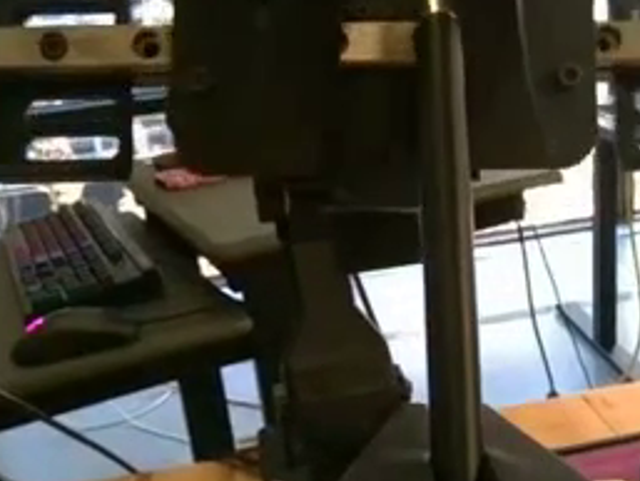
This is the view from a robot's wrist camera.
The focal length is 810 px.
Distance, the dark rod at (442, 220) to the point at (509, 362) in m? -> Just about 2.616 metres.
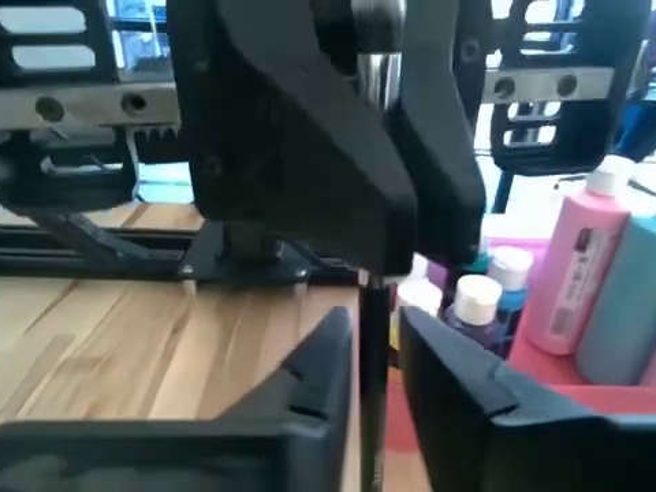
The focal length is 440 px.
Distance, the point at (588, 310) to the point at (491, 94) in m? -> Just about 0.275 metres.
